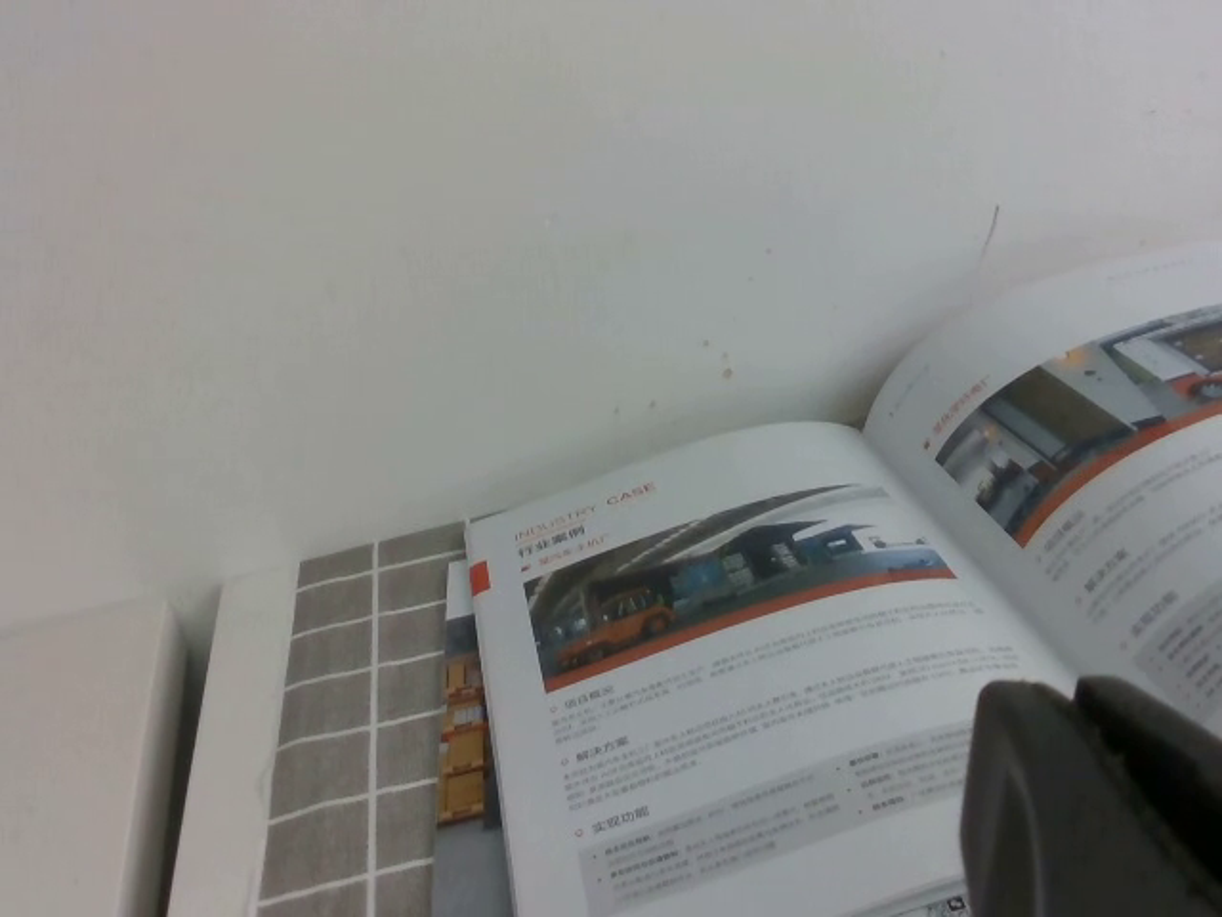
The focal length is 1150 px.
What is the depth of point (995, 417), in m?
0.515
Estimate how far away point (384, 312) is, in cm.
53.3
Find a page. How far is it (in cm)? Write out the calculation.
Location: (739, 650)
Edge pixels: (493, 715), (1038, 642)
Apparent span = √((1038 - 493)² + (715 - 642)²) = 550 px
Real span ≈ 20.9 cm
Distance from the camera = focal length × real span / apparent span = 1150 × 20.9 / 550 = 43.7 cm
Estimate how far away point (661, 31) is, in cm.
49.3
